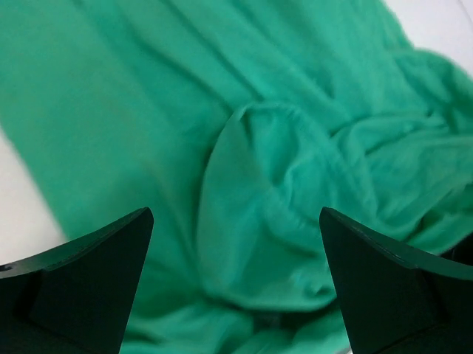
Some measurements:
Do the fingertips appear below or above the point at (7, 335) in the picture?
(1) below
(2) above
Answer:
(2)
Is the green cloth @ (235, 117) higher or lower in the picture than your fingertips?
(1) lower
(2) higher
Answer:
(2)
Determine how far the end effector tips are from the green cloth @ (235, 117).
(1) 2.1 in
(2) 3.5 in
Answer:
(1)
